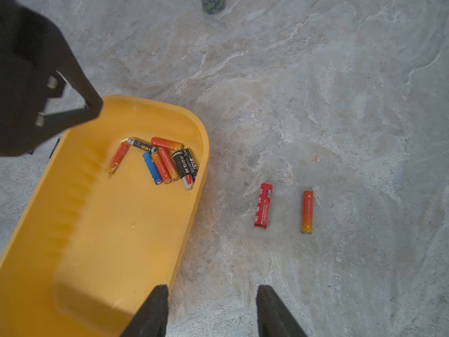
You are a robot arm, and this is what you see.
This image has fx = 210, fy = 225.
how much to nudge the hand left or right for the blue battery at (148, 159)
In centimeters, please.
I'd say 8.4cm left.
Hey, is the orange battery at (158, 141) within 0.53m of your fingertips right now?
Yep
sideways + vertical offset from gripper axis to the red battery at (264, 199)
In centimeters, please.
Shift 5.8cm right and 3.7cm down.
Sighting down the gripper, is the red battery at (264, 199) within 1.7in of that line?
Nope
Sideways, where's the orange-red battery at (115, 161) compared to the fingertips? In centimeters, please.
Best guess: 13.1cm left.
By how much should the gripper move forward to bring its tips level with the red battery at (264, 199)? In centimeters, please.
About 13.5cm along the axis.
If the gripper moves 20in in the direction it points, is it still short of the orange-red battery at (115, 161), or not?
Nope
